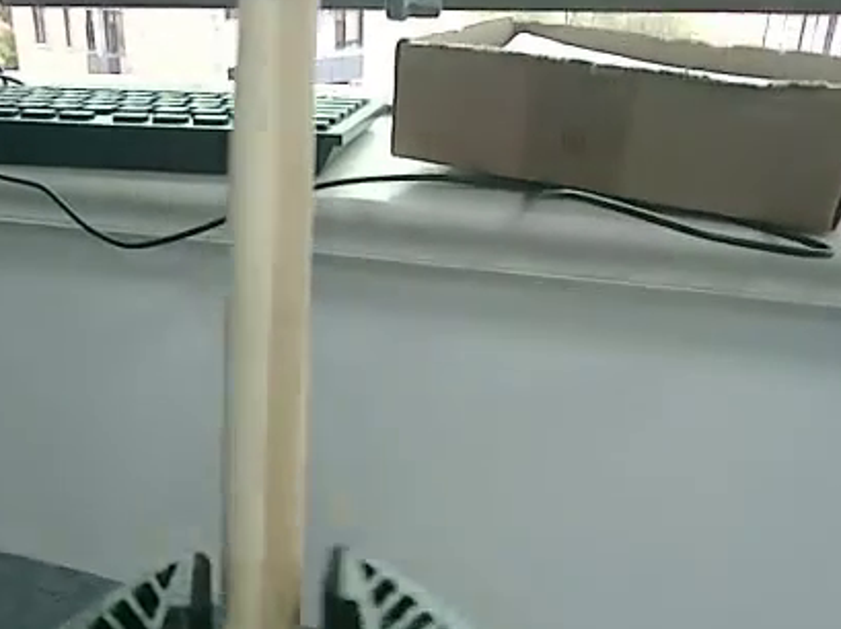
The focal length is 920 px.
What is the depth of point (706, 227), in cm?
38.5
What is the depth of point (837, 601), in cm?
44.1
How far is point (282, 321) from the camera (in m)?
0.119
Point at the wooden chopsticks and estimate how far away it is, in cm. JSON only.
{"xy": [268, 272], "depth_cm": 11.7}
